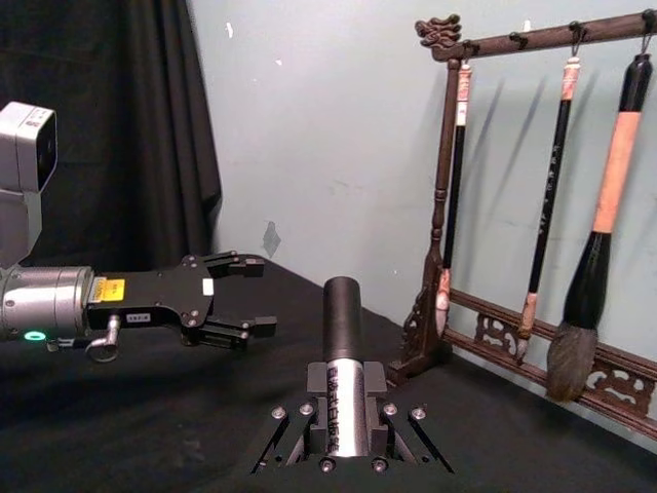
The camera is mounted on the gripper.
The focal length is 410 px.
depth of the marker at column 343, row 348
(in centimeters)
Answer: 15.9 cm
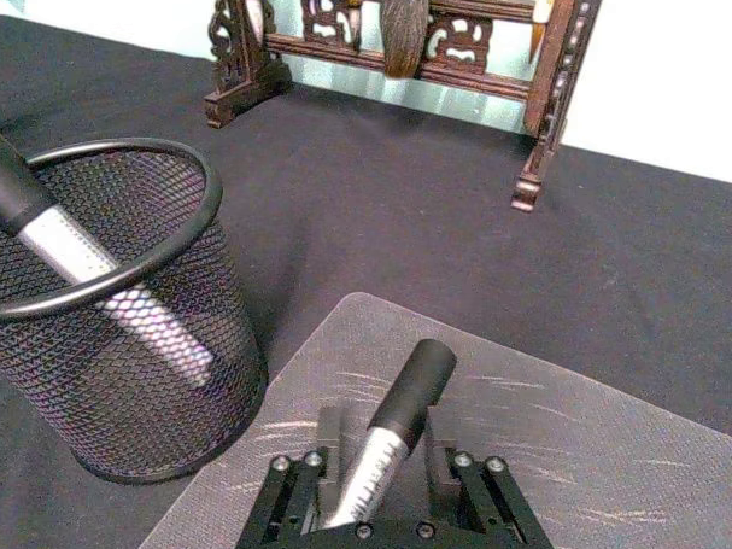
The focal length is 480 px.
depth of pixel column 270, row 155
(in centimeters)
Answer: 35.3 cm
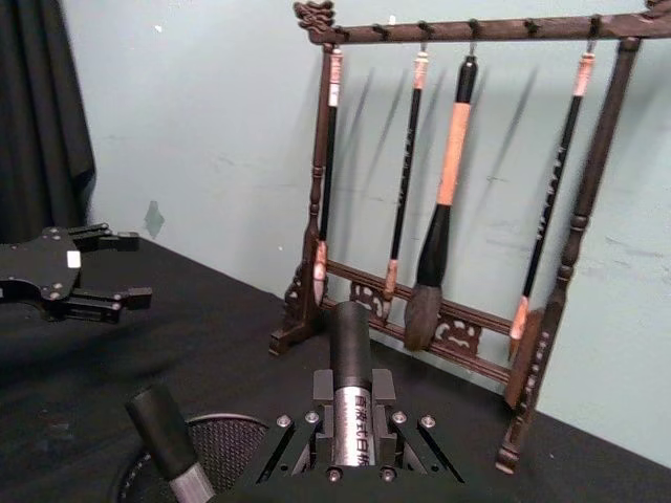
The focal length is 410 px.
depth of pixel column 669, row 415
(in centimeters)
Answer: 33.9 cm
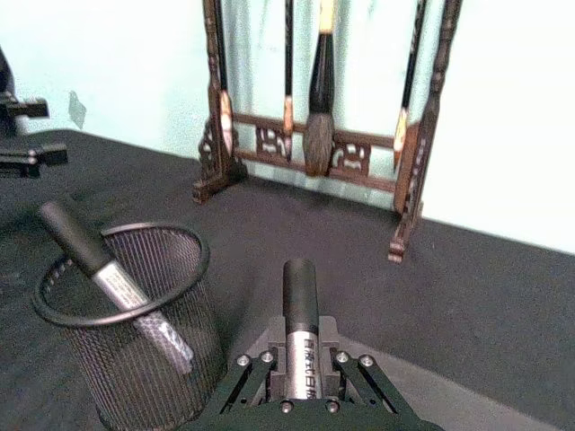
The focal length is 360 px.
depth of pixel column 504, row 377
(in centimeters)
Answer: 23.2 cm
